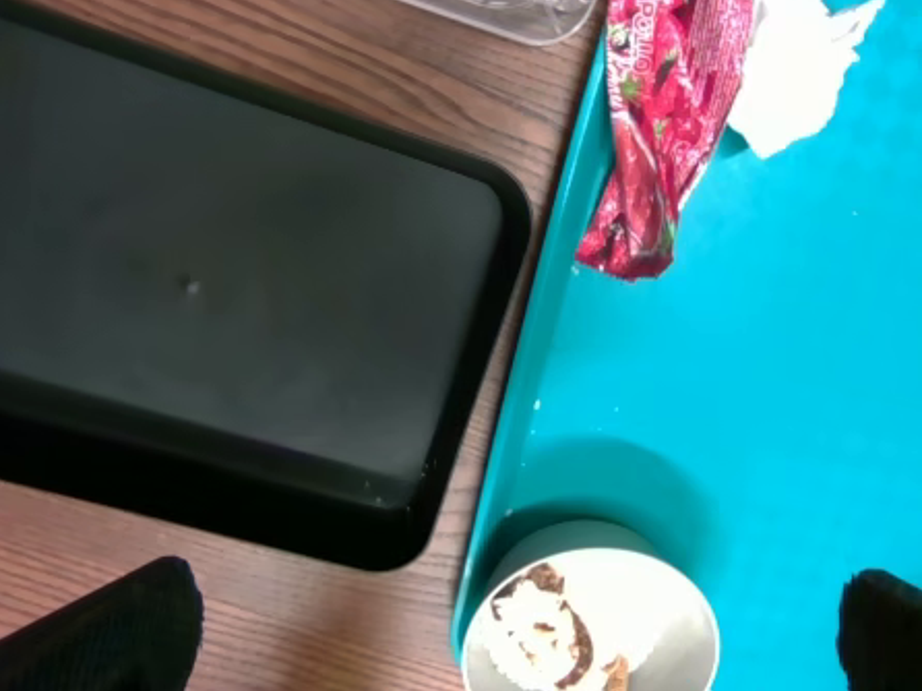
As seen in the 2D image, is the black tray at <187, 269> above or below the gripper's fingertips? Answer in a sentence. The black tray at <187, 269> appears above the gripper's fingertips in the 2D image.
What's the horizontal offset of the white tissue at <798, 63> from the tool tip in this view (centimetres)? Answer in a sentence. Lining my fingers up with the white tissue at <798, 63> takes a sideways move of 10.6 cm to the right.
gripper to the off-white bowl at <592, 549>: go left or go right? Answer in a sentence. With the gripper as reference, the off-white bowl at <592, 549> sits to the right.
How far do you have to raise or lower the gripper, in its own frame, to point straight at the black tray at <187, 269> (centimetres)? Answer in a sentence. In the end effector's frame, the vertical correction needed to align with the black tray at <187, 269> is 2.3 cm down.
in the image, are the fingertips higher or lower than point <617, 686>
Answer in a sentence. In the image, the fingertips appear higher than point <617, 686>.
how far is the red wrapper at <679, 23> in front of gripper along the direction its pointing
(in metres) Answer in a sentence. Measured along the approach axis, the fingertips are short of the red wrapper at <679, 23> by 0.213 m.
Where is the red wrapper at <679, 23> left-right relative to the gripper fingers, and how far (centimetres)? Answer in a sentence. To be in line with the red wrapper at <679, 23>, the fingertips should slide 5.9 cm to the right.
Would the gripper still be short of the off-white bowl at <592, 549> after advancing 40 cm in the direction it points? no
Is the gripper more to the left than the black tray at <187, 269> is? no
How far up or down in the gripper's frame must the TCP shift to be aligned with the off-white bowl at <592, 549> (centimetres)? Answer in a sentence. For the arm to point straight at the off-white bowl at <592, 549>, its up/down shift in the tool frame is 14.2 cm down.
